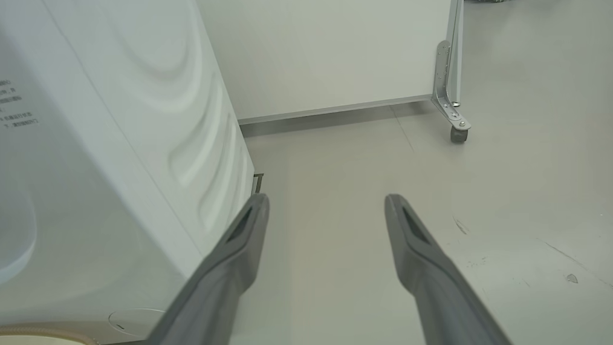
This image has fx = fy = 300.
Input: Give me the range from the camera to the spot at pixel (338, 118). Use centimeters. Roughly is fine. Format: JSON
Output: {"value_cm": 106}
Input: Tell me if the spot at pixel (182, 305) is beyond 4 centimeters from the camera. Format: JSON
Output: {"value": true}
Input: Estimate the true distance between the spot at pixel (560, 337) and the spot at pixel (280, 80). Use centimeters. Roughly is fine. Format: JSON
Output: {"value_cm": 84}
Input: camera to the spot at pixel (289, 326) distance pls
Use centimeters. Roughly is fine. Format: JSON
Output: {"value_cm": 50}
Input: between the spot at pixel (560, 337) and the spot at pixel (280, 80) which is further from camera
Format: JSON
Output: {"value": "spot at pixel (280, 80)"}
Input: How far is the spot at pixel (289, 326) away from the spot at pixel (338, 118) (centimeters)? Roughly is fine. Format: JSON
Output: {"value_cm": 74}
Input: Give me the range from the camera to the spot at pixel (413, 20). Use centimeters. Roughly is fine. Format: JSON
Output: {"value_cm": 80}
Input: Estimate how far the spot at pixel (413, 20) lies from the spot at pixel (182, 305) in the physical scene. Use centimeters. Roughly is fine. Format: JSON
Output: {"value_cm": 91}
